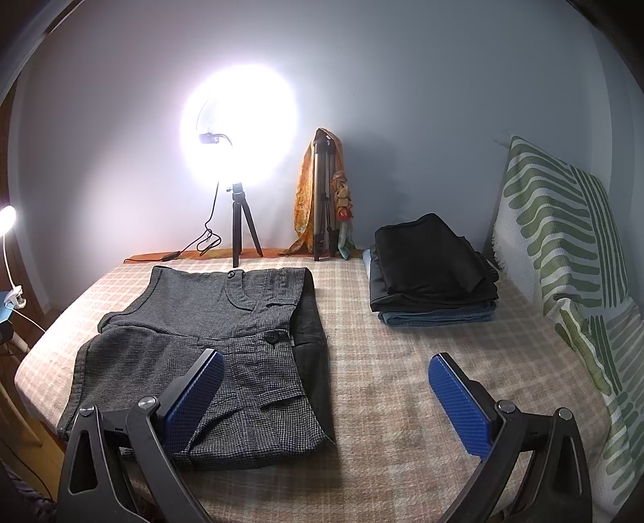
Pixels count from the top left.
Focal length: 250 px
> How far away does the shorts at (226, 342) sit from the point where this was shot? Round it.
about 32cm
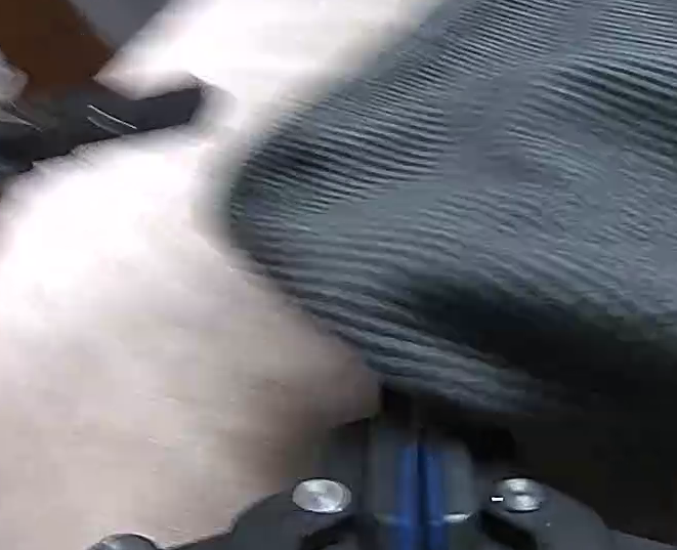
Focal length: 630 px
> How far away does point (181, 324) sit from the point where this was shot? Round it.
about 22cm
